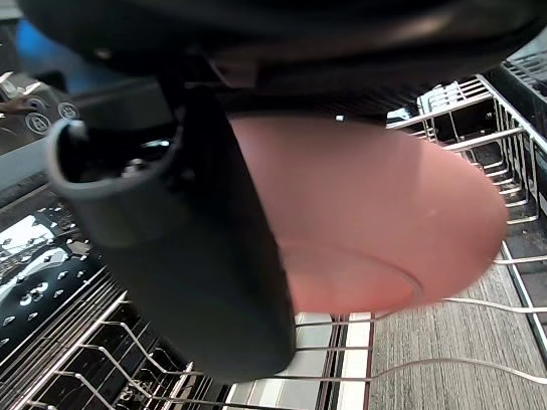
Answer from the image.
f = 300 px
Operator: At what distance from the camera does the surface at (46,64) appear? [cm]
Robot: Estimated at 5.2 cm.
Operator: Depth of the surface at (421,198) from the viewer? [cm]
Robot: Somewhere near 8.9 cm.
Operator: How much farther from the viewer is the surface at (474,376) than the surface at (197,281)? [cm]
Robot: Roughly 13.8 cm.
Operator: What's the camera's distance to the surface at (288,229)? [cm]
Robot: About 9.0 cm.
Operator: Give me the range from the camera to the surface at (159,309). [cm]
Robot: Roughly 6.9 cm.
